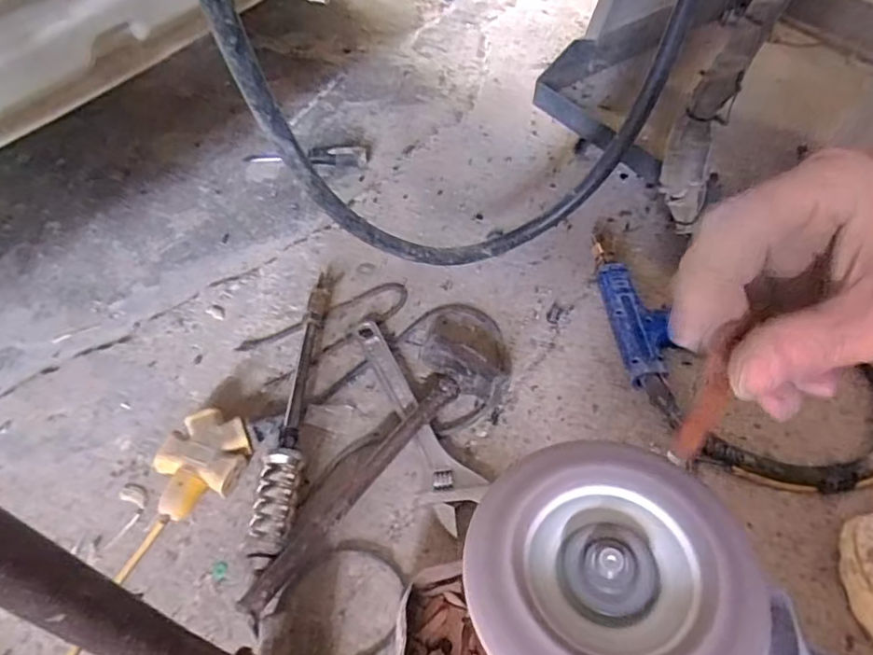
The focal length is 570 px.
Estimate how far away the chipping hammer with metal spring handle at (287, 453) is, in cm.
65.9
